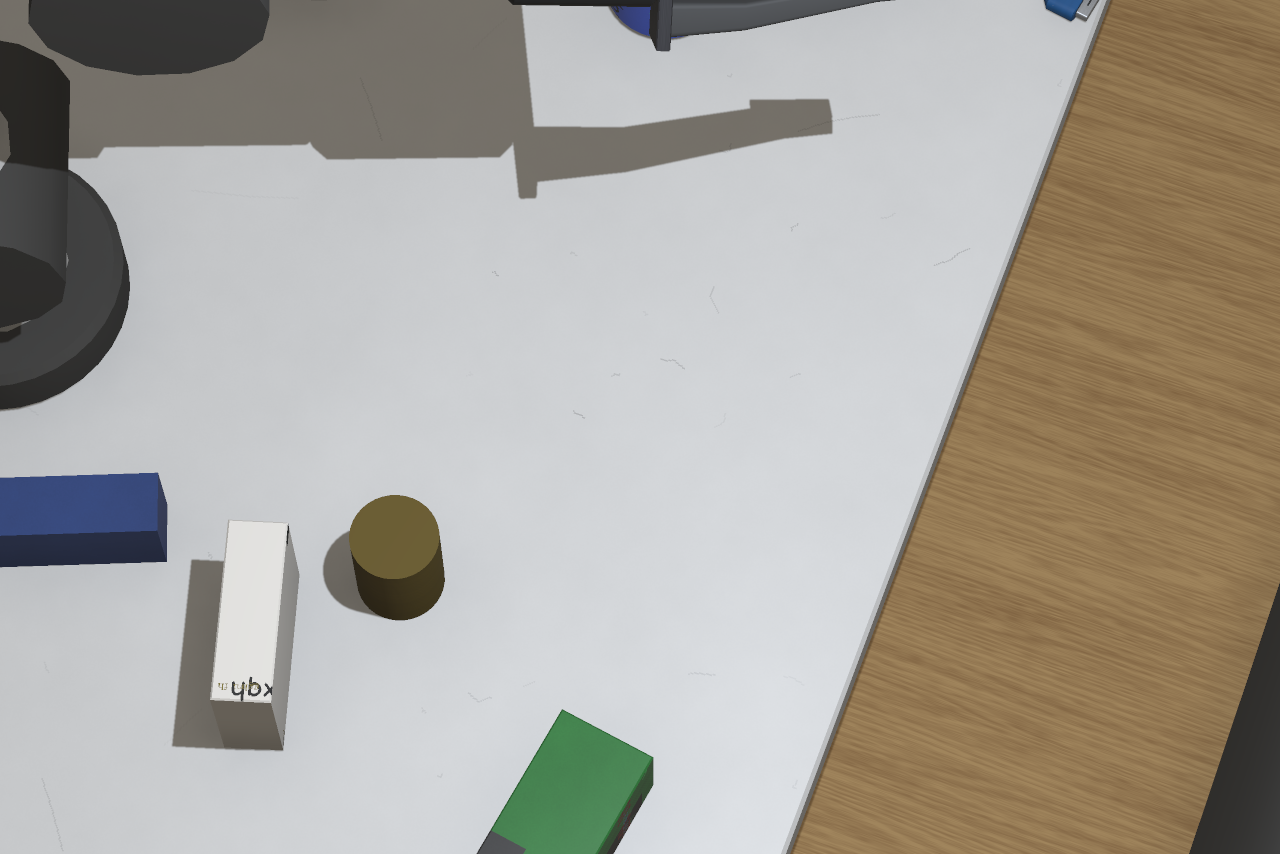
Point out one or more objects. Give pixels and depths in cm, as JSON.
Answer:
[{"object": "cylinder", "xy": [397, 557], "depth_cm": 181.5}]

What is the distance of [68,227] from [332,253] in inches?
5.03

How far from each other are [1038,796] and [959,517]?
0.190 m

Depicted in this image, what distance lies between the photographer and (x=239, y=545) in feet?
5.914

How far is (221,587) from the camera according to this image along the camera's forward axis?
179.5 cm

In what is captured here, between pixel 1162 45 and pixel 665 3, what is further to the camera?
pixel 1162 45

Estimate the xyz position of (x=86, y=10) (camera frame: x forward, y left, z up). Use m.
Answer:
(1.561, 0.216, 0.162)

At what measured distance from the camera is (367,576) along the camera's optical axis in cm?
181.9

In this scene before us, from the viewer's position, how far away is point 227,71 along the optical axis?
6.474 ft

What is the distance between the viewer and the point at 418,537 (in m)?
1.819

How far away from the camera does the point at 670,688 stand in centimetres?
184.8

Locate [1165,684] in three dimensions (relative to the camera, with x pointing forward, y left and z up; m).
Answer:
(2.502, -0.328, -0.161)

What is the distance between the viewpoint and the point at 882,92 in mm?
1969

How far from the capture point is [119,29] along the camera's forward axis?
157.6 centimetres

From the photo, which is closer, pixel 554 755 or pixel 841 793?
pixel 554 755

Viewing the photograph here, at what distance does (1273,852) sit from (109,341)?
0.733m

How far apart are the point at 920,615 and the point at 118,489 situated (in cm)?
80.0

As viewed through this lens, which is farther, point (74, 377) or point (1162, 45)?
point (1162, 45)
